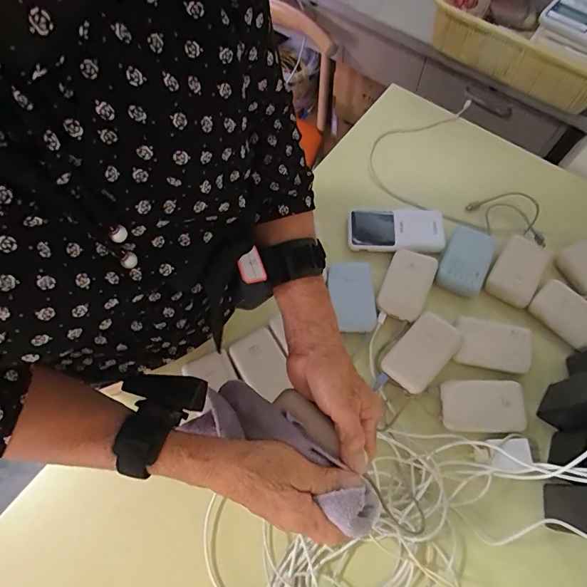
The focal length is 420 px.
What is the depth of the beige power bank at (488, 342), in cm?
56.4
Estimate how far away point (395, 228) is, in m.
0.64
